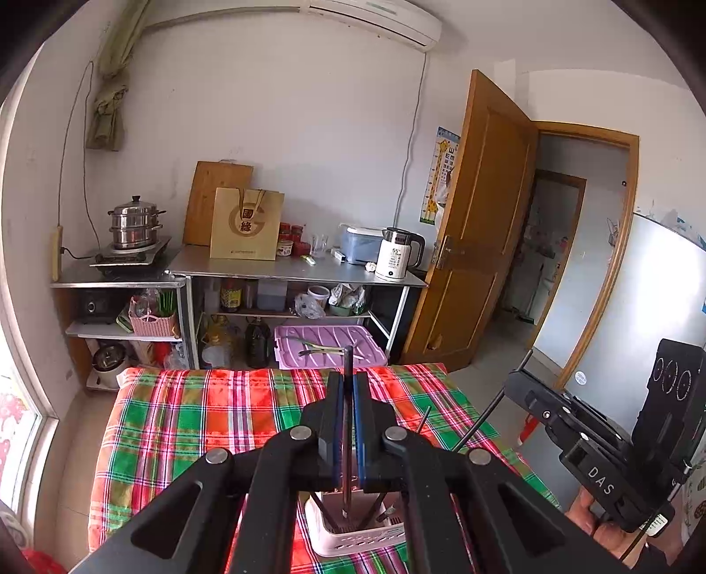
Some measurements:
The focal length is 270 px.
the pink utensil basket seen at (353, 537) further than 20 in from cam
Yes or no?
no
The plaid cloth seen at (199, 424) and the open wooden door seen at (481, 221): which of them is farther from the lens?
The open wooden door lies farther out.
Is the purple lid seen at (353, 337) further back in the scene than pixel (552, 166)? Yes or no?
no
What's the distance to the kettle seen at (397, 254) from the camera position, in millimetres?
The kettle seen at (397, 254) sits about 1218 mm away.
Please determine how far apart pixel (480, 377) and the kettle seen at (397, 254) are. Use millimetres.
Around 1371 mm.
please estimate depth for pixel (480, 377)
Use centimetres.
The camera is 195.9 cm from pixel (480, 377).
